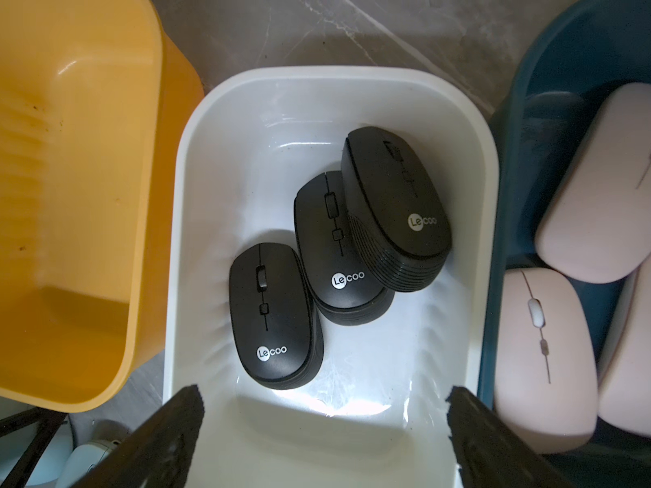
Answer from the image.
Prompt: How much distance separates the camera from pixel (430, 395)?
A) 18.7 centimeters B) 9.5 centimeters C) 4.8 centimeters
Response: A) 18.7 centimeters

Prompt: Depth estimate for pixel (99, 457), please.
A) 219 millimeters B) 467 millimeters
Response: A) 219 millimeters

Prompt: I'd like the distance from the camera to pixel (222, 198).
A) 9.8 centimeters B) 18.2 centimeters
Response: B) 18.2 centimeters

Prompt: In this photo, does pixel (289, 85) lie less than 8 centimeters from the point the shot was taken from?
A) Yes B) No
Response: B) No

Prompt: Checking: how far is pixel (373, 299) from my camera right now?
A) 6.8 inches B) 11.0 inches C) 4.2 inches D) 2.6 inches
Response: A) 6.8 inches

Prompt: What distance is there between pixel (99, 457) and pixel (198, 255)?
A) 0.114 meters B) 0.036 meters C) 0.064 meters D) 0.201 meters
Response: D) 0.201 meters

